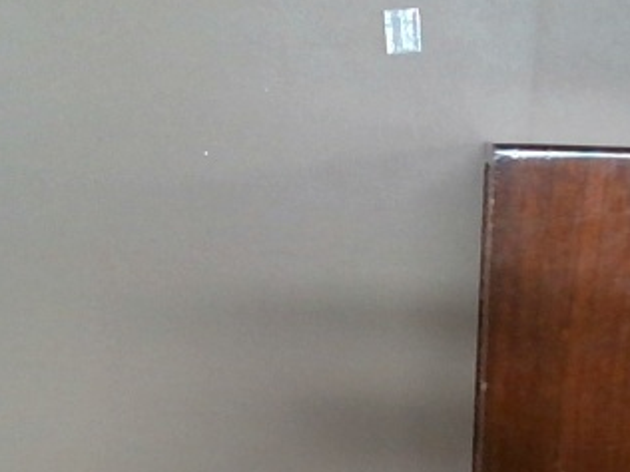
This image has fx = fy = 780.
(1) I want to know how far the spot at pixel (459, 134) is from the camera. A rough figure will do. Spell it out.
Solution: Five hundred fifty millimetres.
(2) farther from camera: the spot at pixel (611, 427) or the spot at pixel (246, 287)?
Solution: The spot at pixel (246, 287).
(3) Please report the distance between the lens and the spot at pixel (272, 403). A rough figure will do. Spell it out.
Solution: Six hundred one millimetres.
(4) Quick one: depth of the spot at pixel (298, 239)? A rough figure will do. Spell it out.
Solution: Five hundred eighty-one millimetres.
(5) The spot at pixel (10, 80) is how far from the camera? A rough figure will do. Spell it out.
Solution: Six hundred seven millimetres.
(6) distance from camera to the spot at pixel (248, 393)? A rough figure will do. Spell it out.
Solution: Six hundred three millimetres.
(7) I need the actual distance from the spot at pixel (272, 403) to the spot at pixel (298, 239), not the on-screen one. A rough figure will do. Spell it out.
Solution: One hundred thirty millimetres.
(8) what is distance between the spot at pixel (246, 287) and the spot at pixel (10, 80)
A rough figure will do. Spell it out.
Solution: Two hundred twenty-eight millimetres.
